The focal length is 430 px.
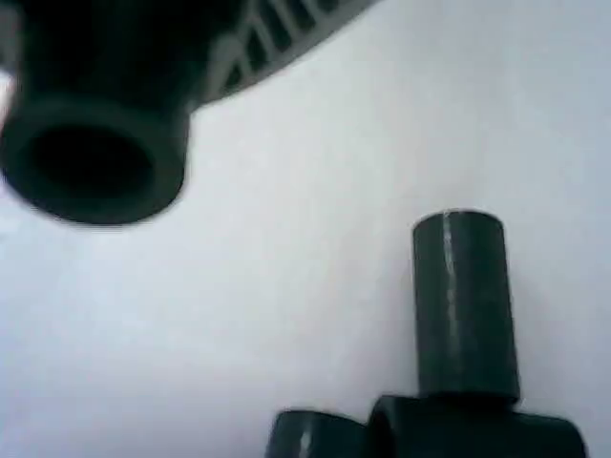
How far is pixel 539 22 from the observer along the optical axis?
0.527 ft

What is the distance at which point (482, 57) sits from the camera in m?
0.16

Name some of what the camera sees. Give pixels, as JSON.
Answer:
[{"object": "sleeve", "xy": [90, 157]}]
